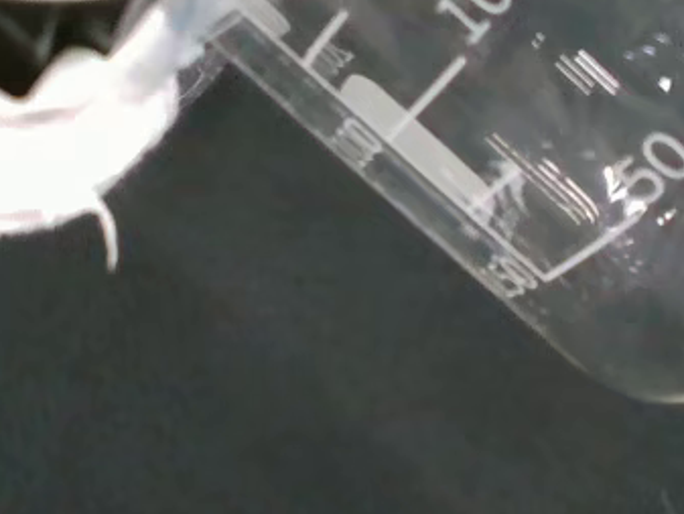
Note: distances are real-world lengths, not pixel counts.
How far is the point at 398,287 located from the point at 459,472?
4.4cm

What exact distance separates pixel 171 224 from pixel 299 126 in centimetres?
3.6

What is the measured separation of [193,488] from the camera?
0.852 ft

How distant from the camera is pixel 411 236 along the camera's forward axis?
0.920 feet

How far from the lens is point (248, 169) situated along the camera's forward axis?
27.3 cm

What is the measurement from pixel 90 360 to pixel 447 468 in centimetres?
8.2

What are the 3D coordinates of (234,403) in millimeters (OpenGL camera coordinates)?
(-23, -31, -265)

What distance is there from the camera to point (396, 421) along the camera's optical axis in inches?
10.76

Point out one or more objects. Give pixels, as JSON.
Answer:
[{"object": "held beaker", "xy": [640, 143]}]

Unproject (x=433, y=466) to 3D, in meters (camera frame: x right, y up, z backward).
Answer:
(0.020, -0.047, -0.274)

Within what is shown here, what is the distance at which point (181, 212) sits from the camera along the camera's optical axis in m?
0.268

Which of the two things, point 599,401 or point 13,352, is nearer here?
point 13,352

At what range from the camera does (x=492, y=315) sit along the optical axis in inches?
11.13

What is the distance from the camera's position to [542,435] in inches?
11.08

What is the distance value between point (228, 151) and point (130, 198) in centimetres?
2.4

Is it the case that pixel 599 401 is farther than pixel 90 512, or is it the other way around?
pixel 599 401

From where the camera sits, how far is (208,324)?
26.6 centimetres
